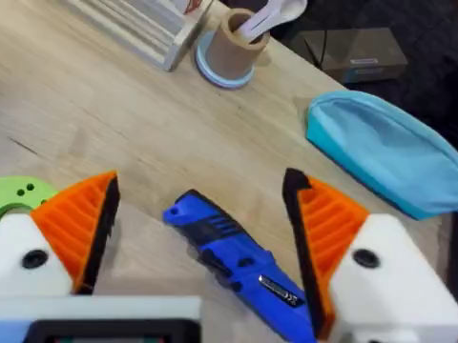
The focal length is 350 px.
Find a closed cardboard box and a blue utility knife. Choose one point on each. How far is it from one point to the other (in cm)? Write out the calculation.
Closed cardboard box: pixel (358, 52), depth ≈ 179.1 cm
Blue utility knife: pixel (233, 262), depth ≈ 32.4 cm
Difference in the image plane ≈ 105.2 cm
Depth difference = 179.1 - 32.4 = 146.7 cm
Straight-line distance = √(difference in the image plane² + depth difference²) = √(105.2² + 146.7²) = 180.5 cm
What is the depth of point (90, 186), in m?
0.165
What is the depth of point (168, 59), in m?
0.395
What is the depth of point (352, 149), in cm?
43.2
